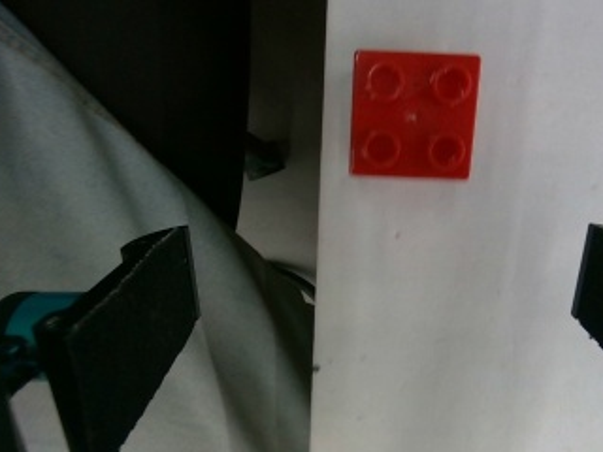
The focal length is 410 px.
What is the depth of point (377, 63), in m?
0.097
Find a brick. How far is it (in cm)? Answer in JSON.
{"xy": [415, 113], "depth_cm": 10.1}
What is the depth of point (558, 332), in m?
0.156
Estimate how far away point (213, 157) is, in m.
0.272
